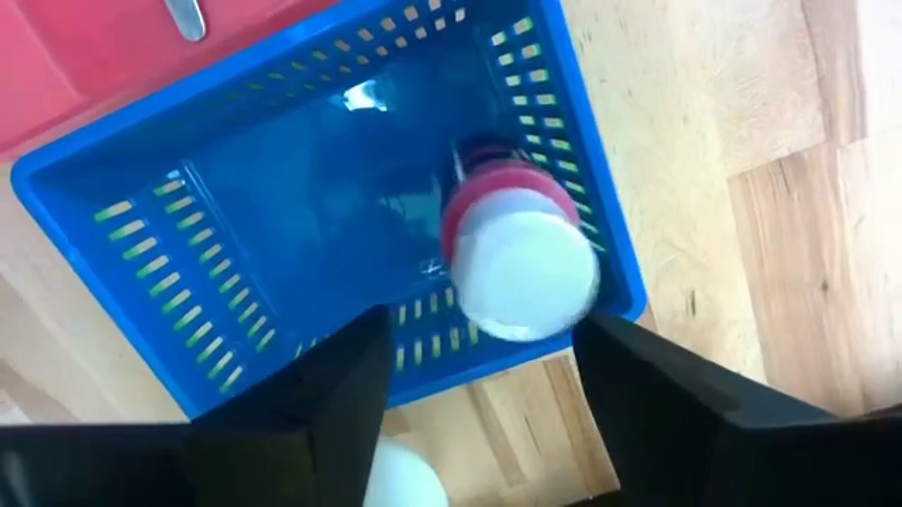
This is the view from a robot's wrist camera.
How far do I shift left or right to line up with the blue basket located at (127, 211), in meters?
left 0.117 m

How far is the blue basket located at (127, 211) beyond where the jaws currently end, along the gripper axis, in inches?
1.9 in

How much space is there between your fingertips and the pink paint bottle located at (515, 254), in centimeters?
3.1 cm

